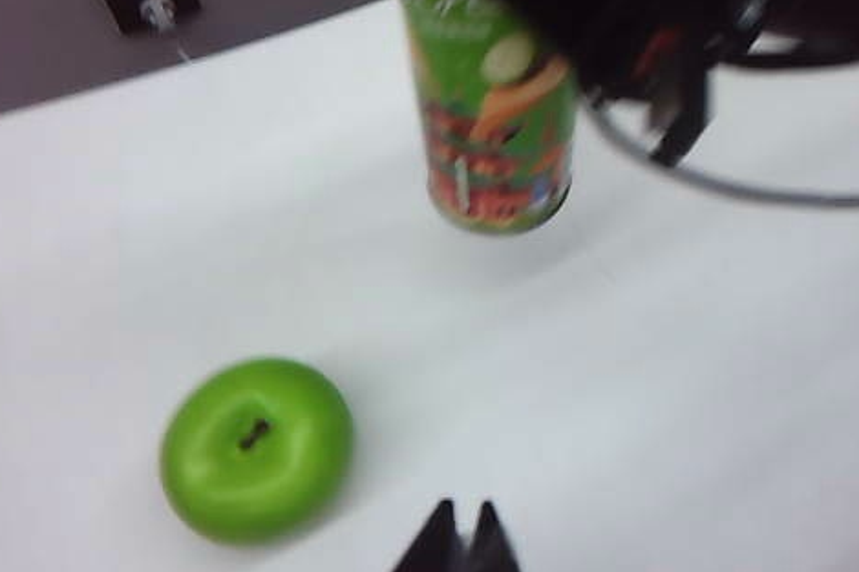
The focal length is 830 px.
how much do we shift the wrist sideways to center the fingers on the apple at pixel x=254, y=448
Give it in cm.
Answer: Maybe 11.2 cm to the left.
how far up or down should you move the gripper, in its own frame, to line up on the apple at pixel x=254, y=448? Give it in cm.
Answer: Move the gripper 17.8 cm down.
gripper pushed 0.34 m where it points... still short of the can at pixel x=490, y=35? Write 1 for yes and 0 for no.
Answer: 0
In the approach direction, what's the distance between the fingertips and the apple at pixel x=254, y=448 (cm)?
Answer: The apple at pixel x=254, y=448 is 18.7 cm ahead.
